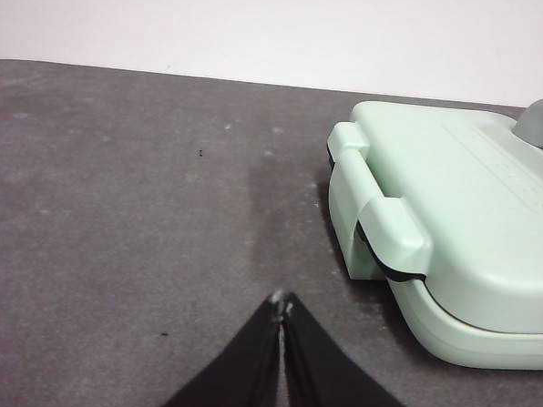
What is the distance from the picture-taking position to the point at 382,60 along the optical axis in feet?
2.275

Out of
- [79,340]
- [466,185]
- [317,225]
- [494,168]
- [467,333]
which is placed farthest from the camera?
[317,225]

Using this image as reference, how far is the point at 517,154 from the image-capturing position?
32.1 cm

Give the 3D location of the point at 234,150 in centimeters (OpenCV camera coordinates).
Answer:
(-4.2, -6.0, 47.2)

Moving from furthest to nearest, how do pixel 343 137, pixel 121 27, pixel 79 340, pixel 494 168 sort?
pixel 121 27 → pixel 343 137 → pixel 494 168 → pixel 79 340

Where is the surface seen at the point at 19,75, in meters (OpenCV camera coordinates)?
(-0.360, -0.184, 0.606)

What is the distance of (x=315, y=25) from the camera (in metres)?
0.657

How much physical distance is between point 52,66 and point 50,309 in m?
0.526

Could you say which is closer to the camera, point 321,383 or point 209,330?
point 321,383

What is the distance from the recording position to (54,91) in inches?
22.20

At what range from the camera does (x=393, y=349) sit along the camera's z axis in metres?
0.258

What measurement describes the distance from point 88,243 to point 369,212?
0.677 ft

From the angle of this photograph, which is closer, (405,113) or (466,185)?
(466,185)

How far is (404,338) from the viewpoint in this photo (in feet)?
0.872

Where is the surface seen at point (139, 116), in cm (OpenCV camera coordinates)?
(-16.4, -10.9, 52.5)

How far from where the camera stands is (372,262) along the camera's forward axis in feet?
0.949

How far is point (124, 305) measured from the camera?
0.267 m

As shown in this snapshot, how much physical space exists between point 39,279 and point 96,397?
0.335 feet

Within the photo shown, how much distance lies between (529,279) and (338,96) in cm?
52.9

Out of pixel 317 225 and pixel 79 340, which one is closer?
pixel 79 340

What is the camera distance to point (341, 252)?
13.16 inches

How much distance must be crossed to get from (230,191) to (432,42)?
0.489 m

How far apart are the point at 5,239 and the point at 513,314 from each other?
33.1 centimetres
